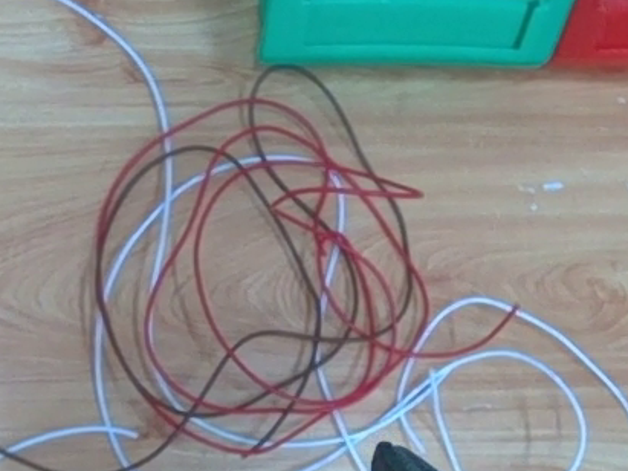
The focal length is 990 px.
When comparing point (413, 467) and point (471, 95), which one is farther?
point (471, 95)

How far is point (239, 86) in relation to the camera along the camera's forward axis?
41.5 centimetres

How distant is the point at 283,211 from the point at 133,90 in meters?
0.077

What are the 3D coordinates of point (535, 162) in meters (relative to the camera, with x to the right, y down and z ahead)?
(0.093, -0.030, 0.449)

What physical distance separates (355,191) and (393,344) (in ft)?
0.212

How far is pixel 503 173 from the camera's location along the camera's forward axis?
0.443 metres

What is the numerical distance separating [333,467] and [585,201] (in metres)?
0.163

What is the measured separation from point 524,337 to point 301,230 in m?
0.106

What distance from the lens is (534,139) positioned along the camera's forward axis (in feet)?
1.480

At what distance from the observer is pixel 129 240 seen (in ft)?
1.259

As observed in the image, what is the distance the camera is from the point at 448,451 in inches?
16.03

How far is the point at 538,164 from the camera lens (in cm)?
45.0

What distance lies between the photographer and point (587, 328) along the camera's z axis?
1.446ft

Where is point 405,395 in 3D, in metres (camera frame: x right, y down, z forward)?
(0.036, 0.066, 0.409)

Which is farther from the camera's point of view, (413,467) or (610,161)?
(610,161)

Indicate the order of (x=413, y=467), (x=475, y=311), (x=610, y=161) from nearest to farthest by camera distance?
(x=413, y=467)
(x=475, y=311)
(x=610, y=161)

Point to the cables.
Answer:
[258,279]

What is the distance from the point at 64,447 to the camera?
363 mm
